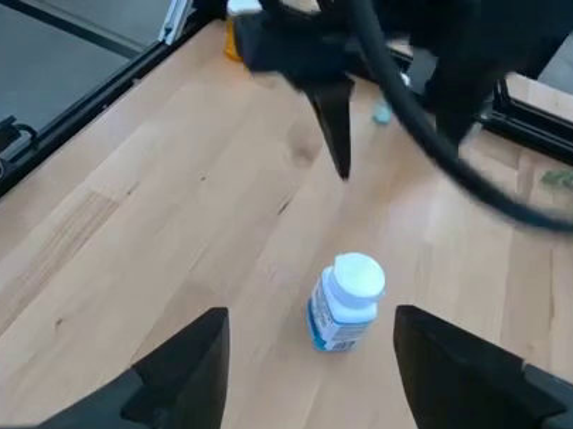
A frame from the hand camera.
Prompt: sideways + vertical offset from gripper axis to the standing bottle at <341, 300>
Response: Go 0.038m to the right and 0.098m down.

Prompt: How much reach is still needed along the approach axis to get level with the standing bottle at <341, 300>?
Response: Close to 0.210m.

